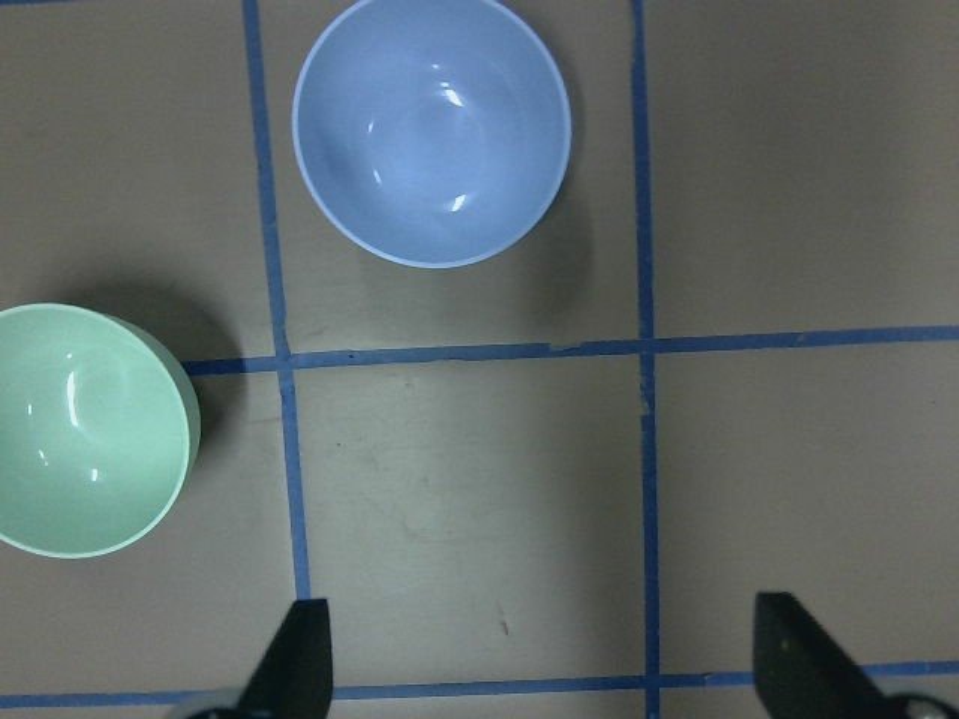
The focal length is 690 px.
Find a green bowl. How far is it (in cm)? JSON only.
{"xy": [98, 403], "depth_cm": 46.0}
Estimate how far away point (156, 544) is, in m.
0.479
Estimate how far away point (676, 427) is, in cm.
47.0
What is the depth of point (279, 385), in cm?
46.5
